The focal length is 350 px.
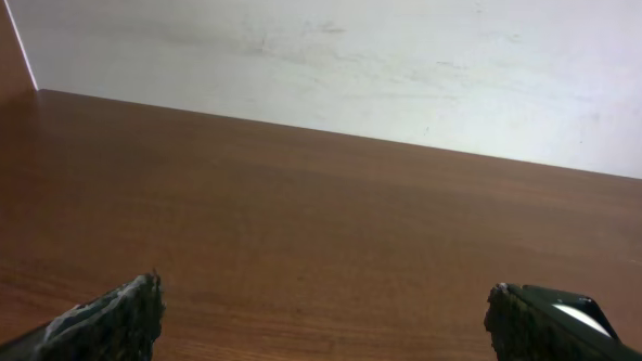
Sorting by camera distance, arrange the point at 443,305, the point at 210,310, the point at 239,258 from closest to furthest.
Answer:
the point at 210,310, the point at 443,305, the point at 239,258

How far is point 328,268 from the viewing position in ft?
1.133

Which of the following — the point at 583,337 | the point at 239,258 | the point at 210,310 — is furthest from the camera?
the point at 239,258

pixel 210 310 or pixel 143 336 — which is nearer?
pixel 143 336

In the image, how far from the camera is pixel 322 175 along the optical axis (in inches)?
19.62

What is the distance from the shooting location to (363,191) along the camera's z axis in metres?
0.474

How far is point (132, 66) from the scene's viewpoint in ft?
1.969

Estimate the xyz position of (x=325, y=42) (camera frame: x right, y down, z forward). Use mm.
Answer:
(8, -217, 551)

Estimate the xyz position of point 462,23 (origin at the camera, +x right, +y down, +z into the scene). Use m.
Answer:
(0.213, -0.237, 0.516)

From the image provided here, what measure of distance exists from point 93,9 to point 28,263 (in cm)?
43.7

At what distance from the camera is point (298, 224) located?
397 millimetres

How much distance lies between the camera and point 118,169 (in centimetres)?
45.2

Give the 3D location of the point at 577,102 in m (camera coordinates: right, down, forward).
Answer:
(0.419, -0.128, 0.554)

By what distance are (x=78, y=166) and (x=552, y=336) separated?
518mm

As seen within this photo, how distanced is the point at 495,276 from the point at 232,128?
44.7 centimetres

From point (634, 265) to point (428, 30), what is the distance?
0.407m

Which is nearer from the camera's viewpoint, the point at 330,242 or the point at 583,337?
the point at 583,337

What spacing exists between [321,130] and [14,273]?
44.8 centimetres

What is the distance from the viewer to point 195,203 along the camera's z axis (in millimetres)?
410

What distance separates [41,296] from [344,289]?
0.805 feet

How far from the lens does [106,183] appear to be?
0.424m

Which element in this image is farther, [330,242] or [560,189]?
[560,189]

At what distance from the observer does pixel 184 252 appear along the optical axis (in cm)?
34.2
